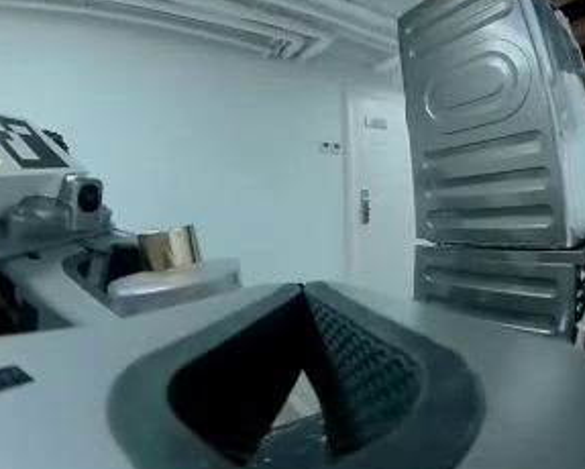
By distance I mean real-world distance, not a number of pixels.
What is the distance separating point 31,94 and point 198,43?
1.217 m

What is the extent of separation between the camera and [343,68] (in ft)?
8.195

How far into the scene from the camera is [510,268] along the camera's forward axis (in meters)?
0.706

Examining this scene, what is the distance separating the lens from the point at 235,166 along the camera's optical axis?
2.162 metres

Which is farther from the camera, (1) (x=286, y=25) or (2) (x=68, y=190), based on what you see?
(1) (x=286, y=25)

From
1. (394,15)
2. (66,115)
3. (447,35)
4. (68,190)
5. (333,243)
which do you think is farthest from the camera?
(333,243)

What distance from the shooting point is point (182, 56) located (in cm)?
187.9

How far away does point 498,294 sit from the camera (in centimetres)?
74.1

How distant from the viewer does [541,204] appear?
0.617 m

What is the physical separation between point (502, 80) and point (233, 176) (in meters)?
1.818

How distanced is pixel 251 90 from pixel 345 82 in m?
0.934

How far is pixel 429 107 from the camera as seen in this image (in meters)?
0.852

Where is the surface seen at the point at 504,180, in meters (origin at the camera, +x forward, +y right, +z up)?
(0.689, 0.542, 0.109)

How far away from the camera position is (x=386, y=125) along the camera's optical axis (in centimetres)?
274.8

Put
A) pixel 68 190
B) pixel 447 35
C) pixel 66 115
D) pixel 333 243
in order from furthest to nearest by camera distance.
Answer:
pixel 333 243, pixel 66 115, pixel 447 35, pixel 68 190

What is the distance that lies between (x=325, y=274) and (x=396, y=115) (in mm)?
1689

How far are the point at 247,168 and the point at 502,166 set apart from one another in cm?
178.1

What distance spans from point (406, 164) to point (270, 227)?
60.83 inches

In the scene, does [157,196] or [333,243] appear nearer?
[157,196]

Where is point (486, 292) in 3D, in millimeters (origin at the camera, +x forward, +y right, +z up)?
(773, 510, -181)

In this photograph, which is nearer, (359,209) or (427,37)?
(427,37)

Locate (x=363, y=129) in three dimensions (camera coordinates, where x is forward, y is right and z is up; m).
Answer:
(2.635, 0.655, 0.932)

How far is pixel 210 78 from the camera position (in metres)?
1.998
